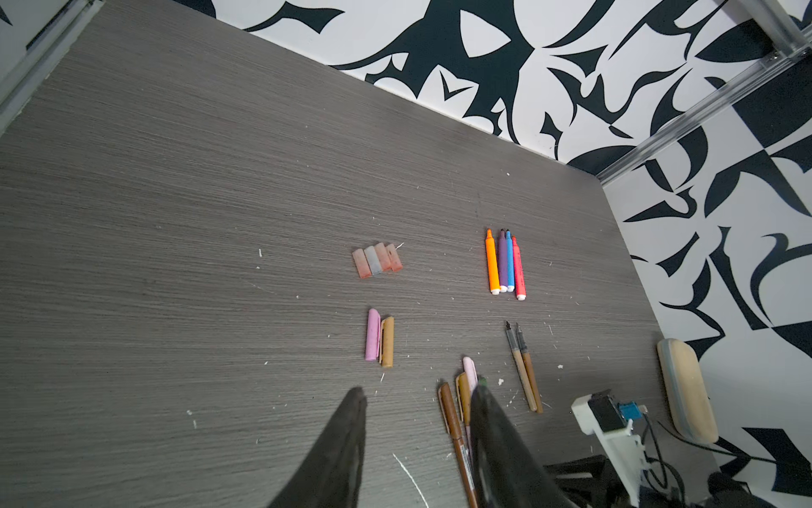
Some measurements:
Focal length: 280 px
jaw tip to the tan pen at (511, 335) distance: 41 centimeters.
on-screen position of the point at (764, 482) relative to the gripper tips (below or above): Below.
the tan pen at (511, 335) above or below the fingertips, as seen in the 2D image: Above.
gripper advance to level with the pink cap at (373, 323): 22 centimeters.
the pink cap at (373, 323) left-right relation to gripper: Left.
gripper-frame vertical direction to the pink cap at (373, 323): Down.
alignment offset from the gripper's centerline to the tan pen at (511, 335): 16 centimeters right, 24 centimeters down.
